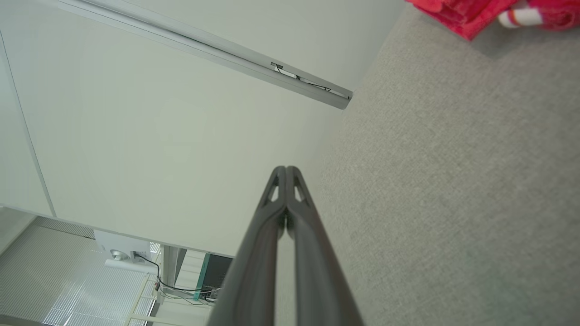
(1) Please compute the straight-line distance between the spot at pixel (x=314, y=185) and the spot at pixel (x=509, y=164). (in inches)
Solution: I get 11.4 in.
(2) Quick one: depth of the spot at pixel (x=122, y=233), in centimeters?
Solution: 108.3 cm from the camera.
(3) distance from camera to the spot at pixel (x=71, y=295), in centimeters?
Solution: Estimated at 229.0 cm.
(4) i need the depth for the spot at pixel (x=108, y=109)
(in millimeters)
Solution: About 688 mm from the camera.
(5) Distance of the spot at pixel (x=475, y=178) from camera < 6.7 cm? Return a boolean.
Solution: false
